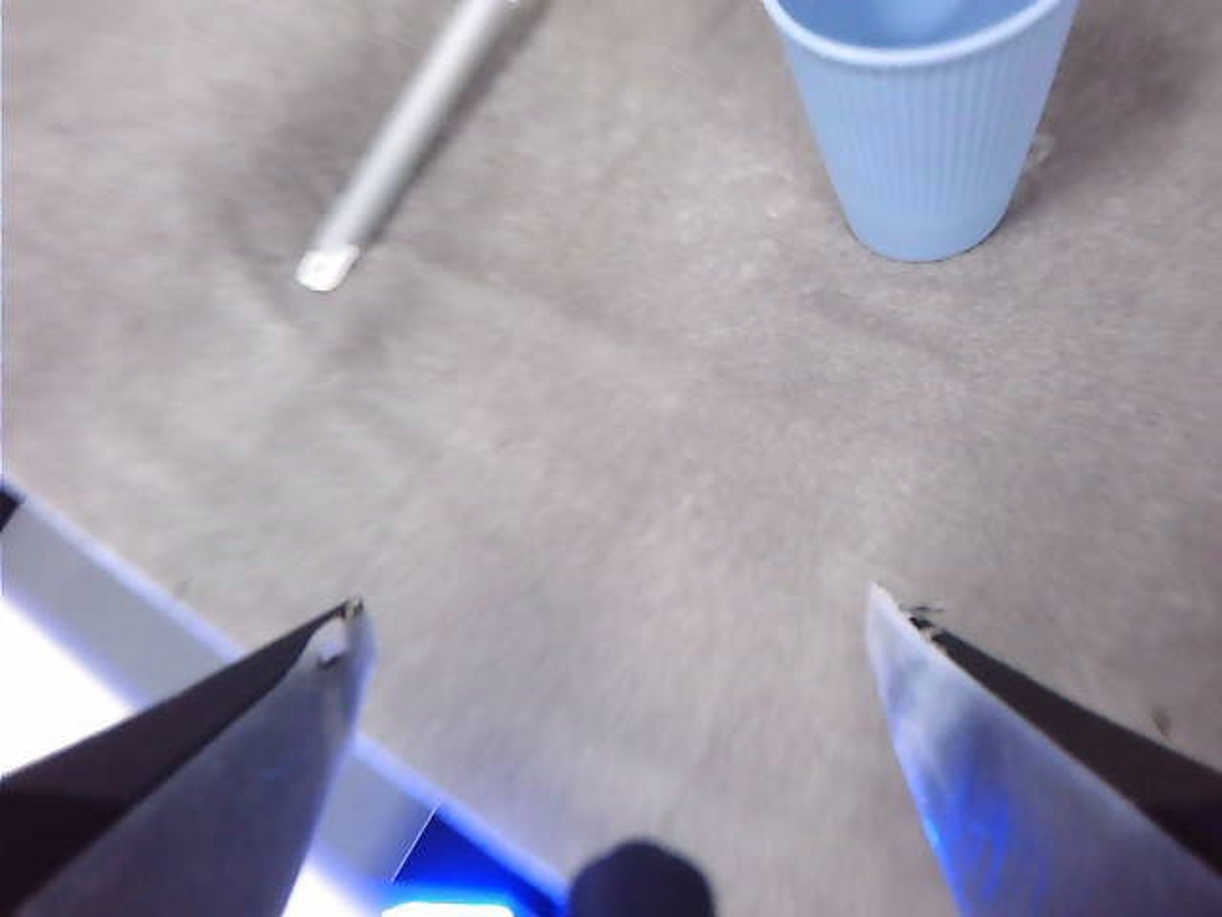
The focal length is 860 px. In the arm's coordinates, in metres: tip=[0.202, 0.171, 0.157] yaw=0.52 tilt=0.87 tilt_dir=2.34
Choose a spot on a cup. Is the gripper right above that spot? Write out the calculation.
Cup: at (921, 121)
Where the gripper would land: (758, 753)
Offset right in the picture ≈ 0.064 m
Offset up in the picture ≈ 0.141 m
Picture right, in the arm's axes = (cos(yaw), sin(yaw)) = (cos(0.52), sin(0.52)) = (0.868, 0.497)
Picture up, in the arm's axes = (-sin(yaw), cos(yaw)) = (-0.497, 0.868)
Move = offset right · picture right + offset up · picture up = 0.064 · (0.868, 0.497) + 0.141 · (-0.497, 0.868) = (-0.015, 0.154) m
Goal = tip + move = (0.202, 0.171) + (-0.015, 0.154) = (0.187, 0.325) m
Length of the move = √((-0.015)² + 0.154²) = 0.155 m
Lined up (within 0.02 m)? 0.155 ≥ 0.02, so no
